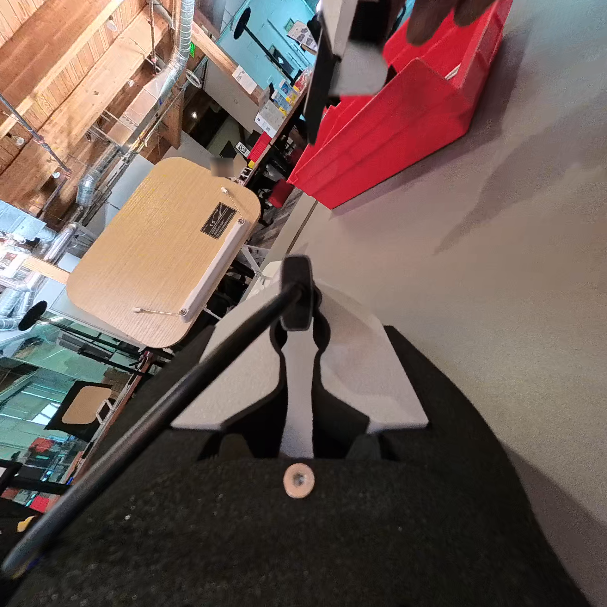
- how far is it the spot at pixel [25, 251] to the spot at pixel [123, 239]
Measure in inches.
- ~184.8 inches.
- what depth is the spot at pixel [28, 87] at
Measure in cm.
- ~285.3 centimetres.
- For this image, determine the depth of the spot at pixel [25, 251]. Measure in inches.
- ~138.6 inches.
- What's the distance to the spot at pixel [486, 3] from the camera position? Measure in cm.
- ~16.8 centimetres.
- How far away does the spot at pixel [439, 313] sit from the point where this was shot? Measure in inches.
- ~7.9 inches.
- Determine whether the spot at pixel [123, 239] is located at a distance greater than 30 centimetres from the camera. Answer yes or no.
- Yes.
